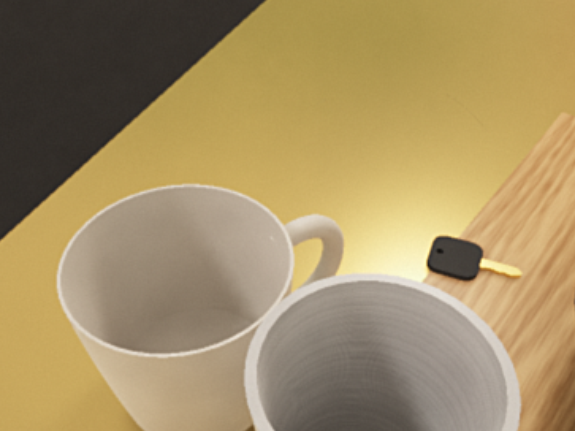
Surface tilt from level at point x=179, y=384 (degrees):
86 deg
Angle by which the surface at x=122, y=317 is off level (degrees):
83 deg
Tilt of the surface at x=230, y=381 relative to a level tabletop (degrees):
85 deg
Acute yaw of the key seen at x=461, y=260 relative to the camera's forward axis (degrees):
68 deg
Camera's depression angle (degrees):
42 deg
